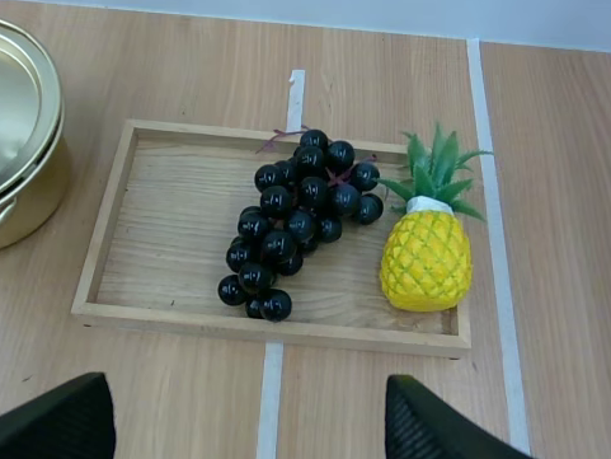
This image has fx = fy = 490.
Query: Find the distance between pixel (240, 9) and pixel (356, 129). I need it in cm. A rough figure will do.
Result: Around 16 cm.
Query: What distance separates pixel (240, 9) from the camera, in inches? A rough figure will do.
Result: Depth: 19 in.
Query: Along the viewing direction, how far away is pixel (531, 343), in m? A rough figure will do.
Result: I'd estimate 0.34 m.
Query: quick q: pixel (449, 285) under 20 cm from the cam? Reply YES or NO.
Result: NO
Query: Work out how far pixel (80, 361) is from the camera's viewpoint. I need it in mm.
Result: About 320 mm.
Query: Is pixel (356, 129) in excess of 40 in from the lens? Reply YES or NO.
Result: NO
